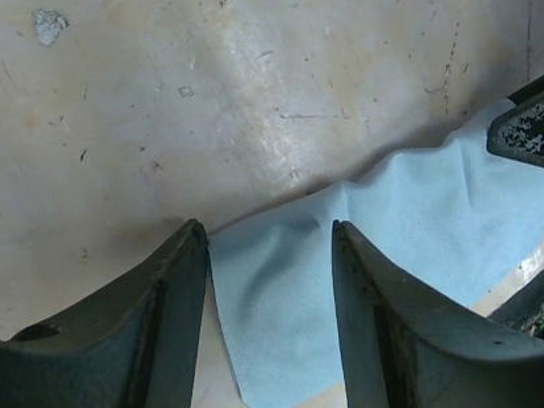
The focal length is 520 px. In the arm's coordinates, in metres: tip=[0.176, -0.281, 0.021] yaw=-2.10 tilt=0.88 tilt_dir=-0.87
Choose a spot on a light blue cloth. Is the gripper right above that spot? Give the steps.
Light blue cloth: at (454, 213)
Where the gripper would land: (261, 231)
Gap right in the picture ≈ 0.073 m
Gap up in the picture ≈ 0.001 m
Picture right, in the arm's axes = (cos(yaw), sin(yaw)) = (cos(-2.10), sin(-2.10)) = (-0.505, -0.863)
Picture up, in the arm's axes = (-sin(yaw), cos(yaw)) = (0.863, -0.505)
Move = gap right * picture right + gap up * picture up = 0.073 * (-0.505, -0.863) + 0.001 * (0.863, -0.505) = (-0.036, -0.064) m
Target = tip + move = (0.176, -0.281) + (-0.036, -0.064) = (0.140, -0.345) m
Length of the move = sqrt((-0.036)^2 + (-0.064)^2) = 0.073 m
Lined up (within 0.02 m)? 0.073 >= 0.02, so no
